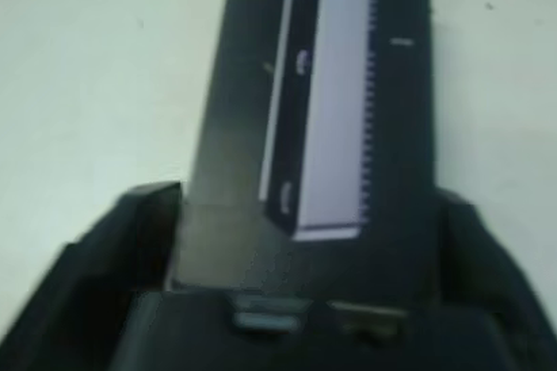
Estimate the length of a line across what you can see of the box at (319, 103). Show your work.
True size ~ 5.5 cm
Edge pixels: (209, 95), (432, 113)
Size in the image = sqrt((432 - 209)**2 + (113 - 95)**2) = 224 px
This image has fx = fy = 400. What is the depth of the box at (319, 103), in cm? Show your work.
Depth = focal length * true size / size in the image = 400 * 5.5 / 224 = 9.8 cm
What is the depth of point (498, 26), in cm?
15.3
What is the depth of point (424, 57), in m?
0.102
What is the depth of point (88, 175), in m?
0.134
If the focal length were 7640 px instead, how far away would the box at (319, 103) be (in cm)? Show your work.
Depth = focal length * true size / size in the image = 7640 * 5.5 / 224 = 187.6 cm
